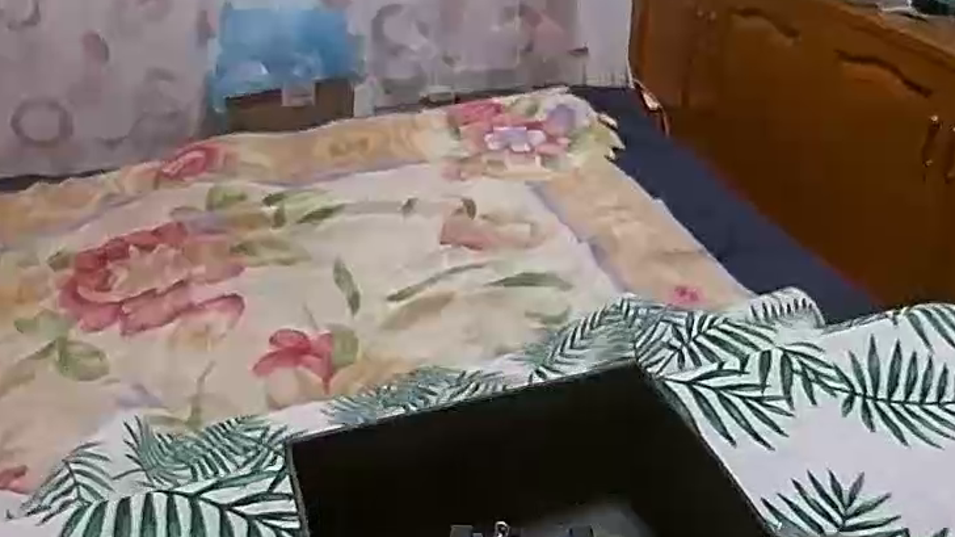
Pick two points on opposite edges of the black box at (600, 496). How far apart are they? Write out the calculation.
Physical size ≈ 14.5 cm
Edges: (315, 436), (771, 532)
Apparent size = √((771 − 315)² + (532 − 436)²) = 466 px
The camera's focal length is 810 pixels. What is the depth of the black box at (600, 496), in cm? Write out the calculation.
Depth = focal length × physical size / apparent size = 810 × 14.5 / 466 = 25.2 cm
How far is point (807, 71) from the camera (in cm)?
158.7
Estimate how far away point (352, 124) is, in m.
1.342
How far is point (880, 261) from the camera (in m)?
1.531
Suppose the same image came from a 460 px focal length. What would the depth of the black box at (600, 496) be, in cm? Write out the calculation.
Depth = focal length × physical size / apparent size = 460 × 14.5 / 466 = 14.3 cm
